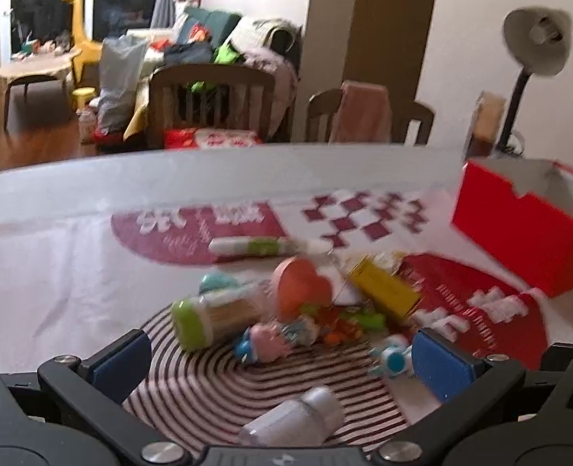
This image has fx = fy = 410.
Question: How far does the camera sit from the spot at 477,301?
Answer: 16.7 inches.

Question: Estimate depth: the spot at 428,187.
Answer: 27.3 inches.

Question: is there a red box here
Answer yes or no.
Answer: Yes.

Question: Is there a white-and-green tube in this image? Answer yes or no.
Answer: Yes.

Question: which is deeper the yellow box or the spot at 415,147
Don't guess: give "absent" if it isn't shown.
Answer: The spot at 415,147.

